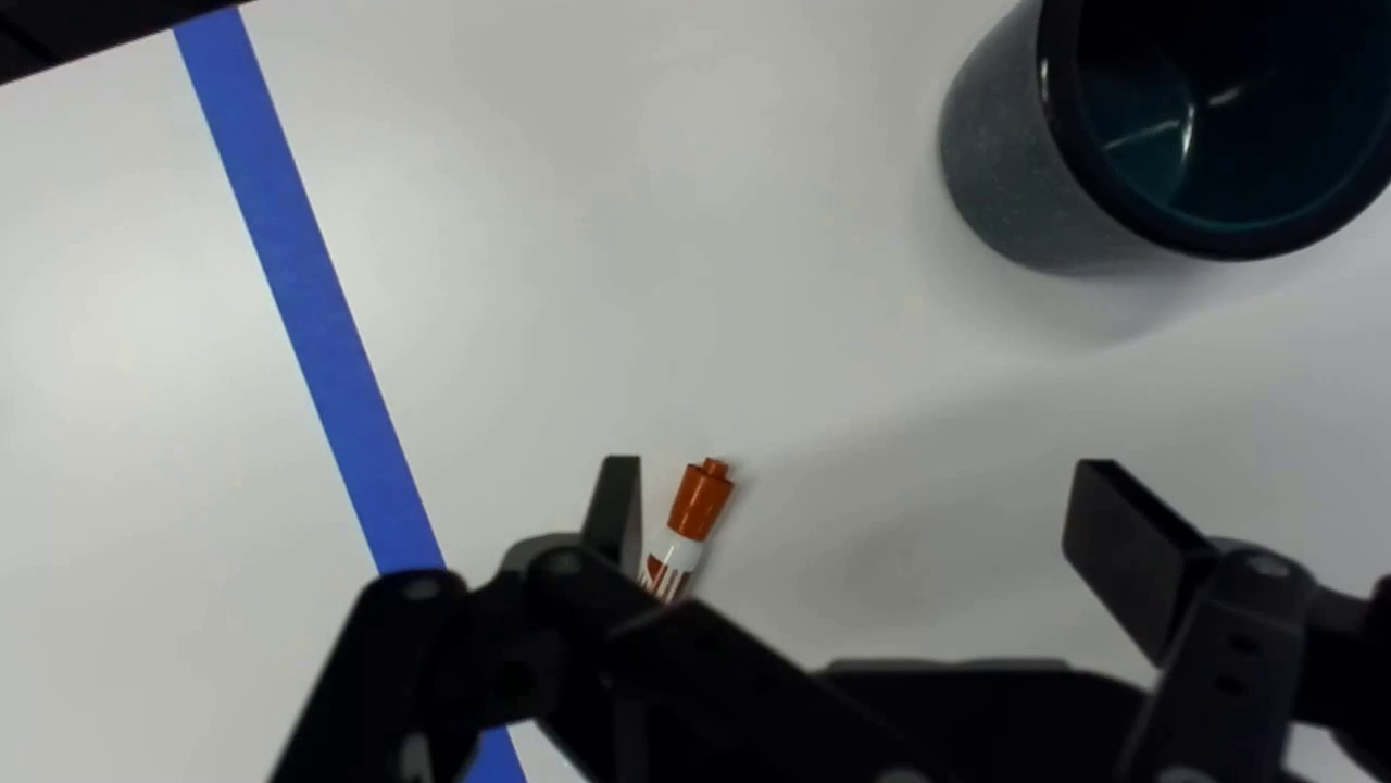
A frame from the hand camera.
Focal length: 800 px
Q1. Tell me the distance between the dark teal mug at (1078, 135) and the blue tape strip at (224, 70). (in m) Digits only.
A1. 0.270

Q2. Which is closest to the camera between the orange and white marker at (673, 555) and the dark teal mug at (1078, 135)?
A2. dark teal mug

